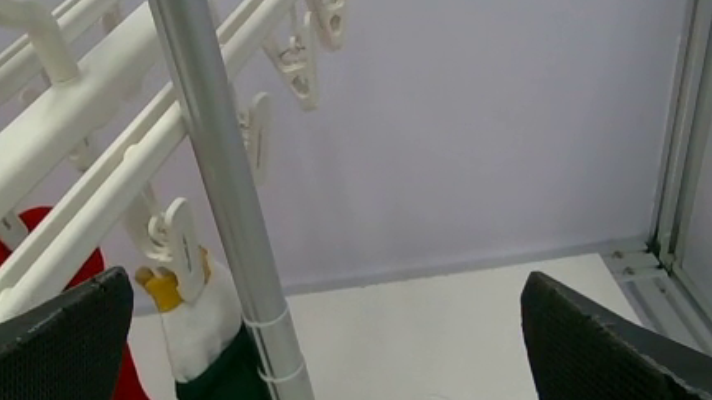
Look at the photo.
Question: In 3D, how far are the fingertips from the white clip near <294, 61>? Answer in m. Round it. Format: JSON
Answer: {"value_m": 0.21}

